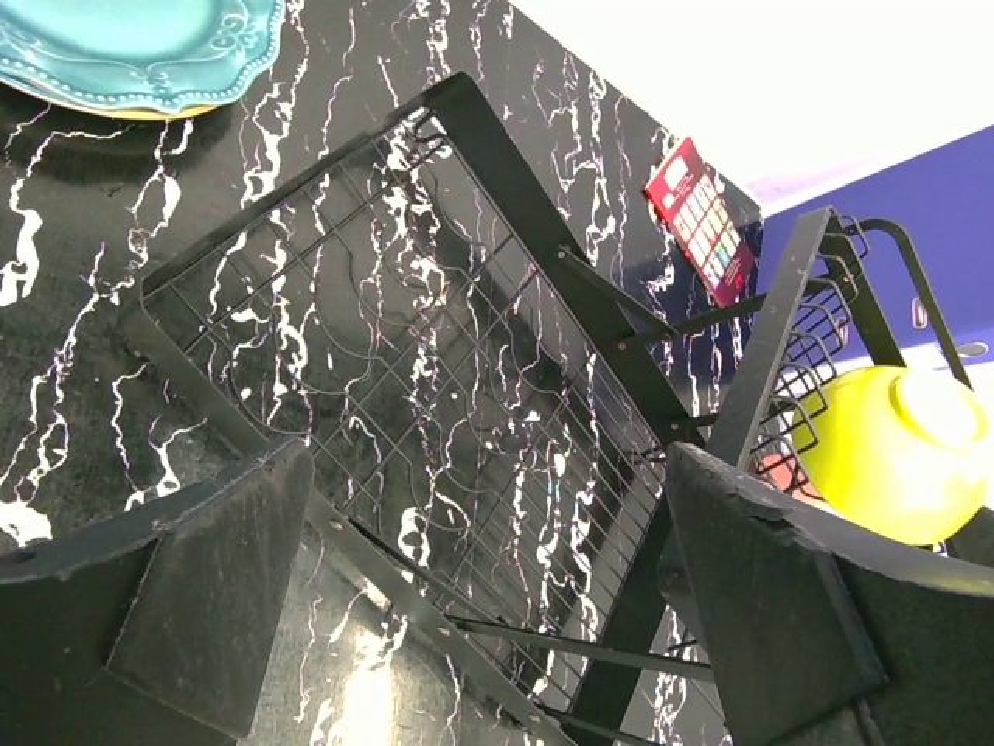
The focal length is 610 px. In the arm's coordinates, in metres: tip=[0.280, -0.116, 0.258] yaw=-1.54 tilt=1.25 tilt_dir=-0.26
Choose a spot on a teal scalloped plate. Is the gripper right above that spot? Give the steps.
Teal scalloped plate: pixel (160, 55)
Spot straight below the gripper: (199, 507)
Error right in the picture ≈ -0.064 m
Error up in the picture ≈ 0.237 m
Picture right, in the arm's axes = (cos(yaw), sin(yaw)) = (cos(-1.54), sin(-1.54)) = (0.031, -1.000)
Picture up, in the arm's axes = (-sin(yaw), cos(yaw)) = (1.000, 0.031)
Move = error right × picture right + error up × picture up = -0.064 × (0.031, -1.000) + 0.237 × (1.000, 0.031) = (0.235, 0.071) m
Goal = tip + move = (0.280, -0.116) + (0.235, 0.071) = (0.515, -0.045) m
Length of the move = √(0.235² + 0.071²) = 0.245 m
Lined up (within 0.02 m)? 0.245 ≥ 0.02, so no
